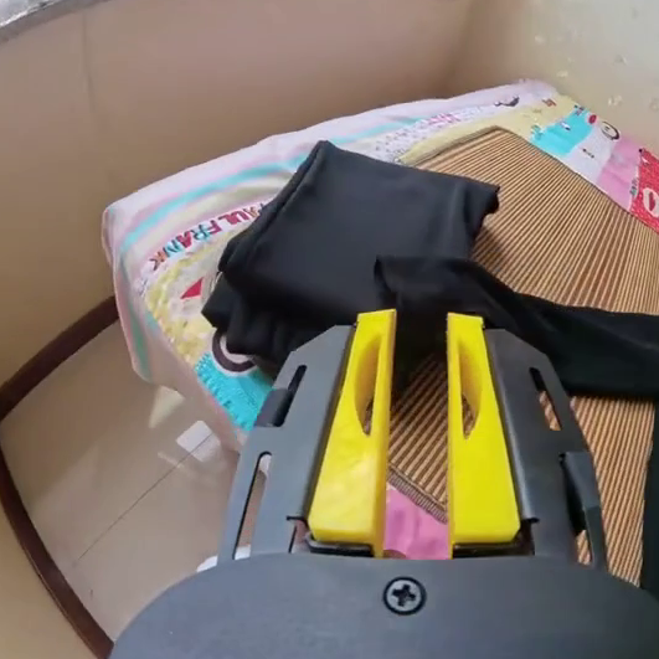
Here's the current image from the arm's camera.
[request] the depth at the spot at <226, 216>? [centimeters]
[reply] About 46.9 cm.
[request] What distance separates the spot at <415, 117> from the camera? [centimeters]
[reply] About 68.8 cm.
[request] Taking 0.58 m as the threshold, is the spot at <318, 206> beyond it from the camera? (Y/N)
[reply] N.
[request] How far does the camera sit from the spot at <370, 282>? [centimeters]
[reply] About 35.1 cm.
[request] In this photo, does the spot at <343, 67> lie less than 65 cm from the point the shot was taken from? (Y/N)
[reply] N.
